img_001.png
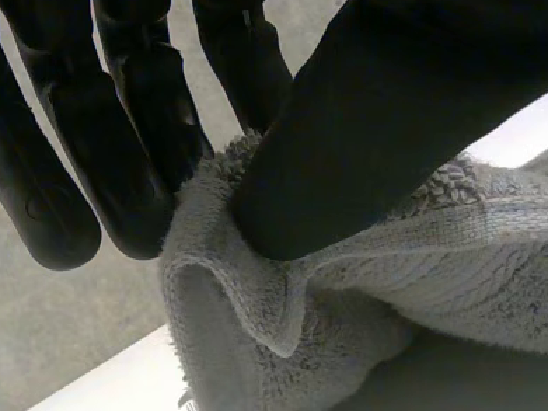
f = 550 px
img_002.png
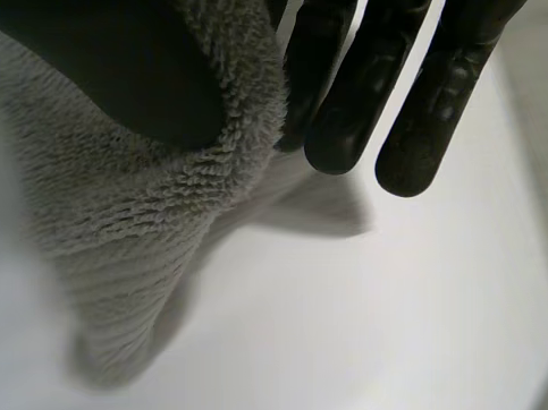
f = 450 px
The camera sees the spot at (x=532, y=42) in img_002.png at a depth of 58.3 cm.
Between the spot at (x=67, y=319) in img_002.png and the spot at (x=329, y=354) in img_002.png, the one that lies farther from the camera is the spot at (x=329, y=354) in img_002.png.
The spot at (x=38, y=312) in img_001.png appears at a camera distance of 62.4 cm.
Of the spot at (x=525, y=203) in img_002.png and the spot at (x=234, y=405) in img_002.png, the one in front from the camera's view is the spot at (x=234, y=405) in img_002.png.
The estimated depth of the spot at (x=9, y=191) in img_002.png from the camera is 18.1 cm.
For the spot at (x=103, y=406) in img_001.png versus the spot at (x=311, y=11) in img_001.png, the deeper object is the spot at (x=311, y=11) in img_001.png.
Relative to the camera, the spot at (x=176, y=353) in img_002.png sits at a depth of 22.4 cm.
